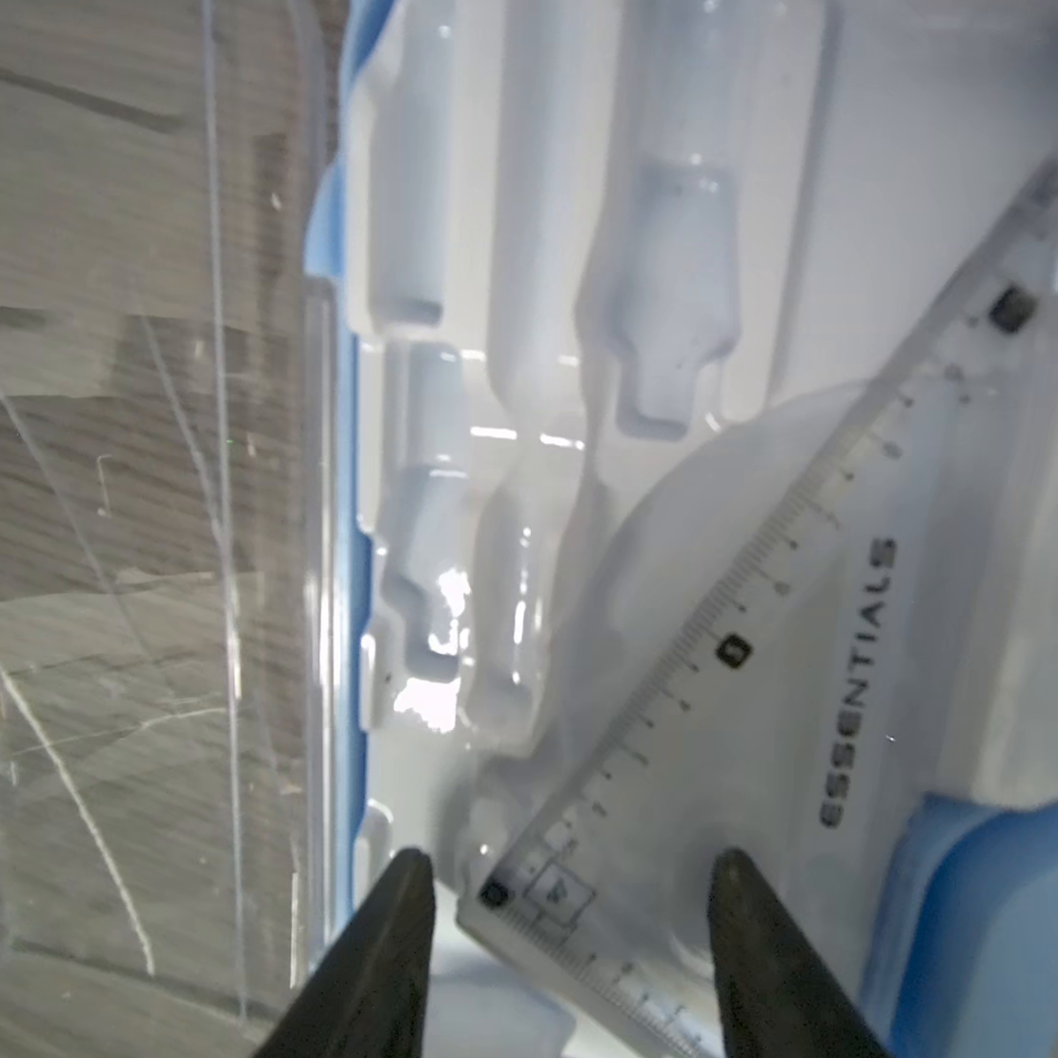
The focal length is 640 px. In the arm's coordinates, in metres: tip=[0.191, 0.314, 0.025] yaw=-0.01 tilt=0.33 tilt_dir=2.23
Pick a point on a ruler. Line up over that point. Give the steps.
Ruler: pixel (594, 920)
Spot straight below the gripper: (595, 879)
Error right in the image ≈ 0.001 m
Error up in the image ≈ -0.002 m
Image right, in the arm's axes = (cos(yaw), sin(yaw)) = (cos(-0.01), sin(-0.01)) = (1.000, -0.010)
Image up, in the arm's axes = (-sin(yaw), cos(yaw)) = (0.010, 1.000)
Move = error right × image right + error up × image up = 0.001 × (1.000, -0.010) + (-0.002) × (0.010, 1.000) = (0.001, -0.002) m
Goal = tip + move = (0.191, 0.314) + (0.001, -0.002) = (0.192, 0.312) m
Length of the move = √(0.001² + (-0.002)²) = 0.002 m
Lined up already (within 0.02 m)? 0.002 < 0.02, so yes
